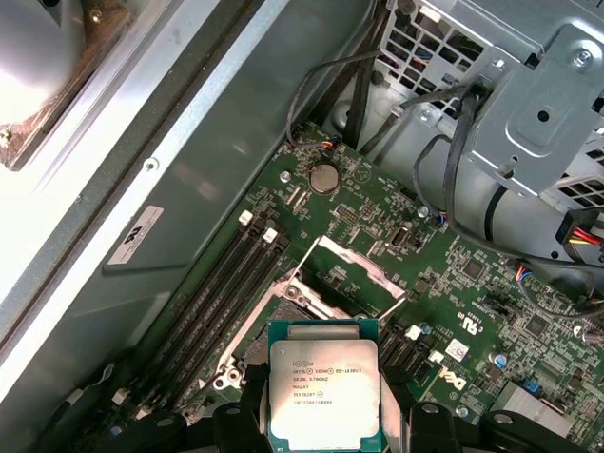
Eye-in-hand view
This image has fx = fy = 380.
Q: Say how far the spot at pixel x=272, y=155 is from the cpu at x=323, y=394.
(A) 176 mm
(B) 280 mm
(C) 111 mm
(D) 70 mm
A: (A)
Q: Say how far the spot at pixel x=198, y=21 is from the spot at pixel x=214, y=350.
(A) 257 mm
(B) 148 mm
A: (A)
Q: Say how far the spot at pixel x=267, y=56 is from the spot at pixel x=162, y=283.
(A) 352 mm
(B) 229 mm
(C) 149 mm
(D) 541 mm
A: (C)
Q: Say how far the spot at pixel x=418, y=161 is from the spot at pixel x=481, y=346.
(A) 137 mm
(B) 240 mm
A: (A)
Q: what depth is the spot at pixel x=481, y=346 at
(A) 168 mm
(B) 403 mm
(C) 260 mm
(D) 108 mm
A: (C)
Q: ok so the cpu at x=323, y=394 and the spot at pixel x=267, y=56, which one is further away from the camera in this shot
(A) the cpu at x=323, y=394
(B) the spot at pixel x=267, y=56
A: (B)
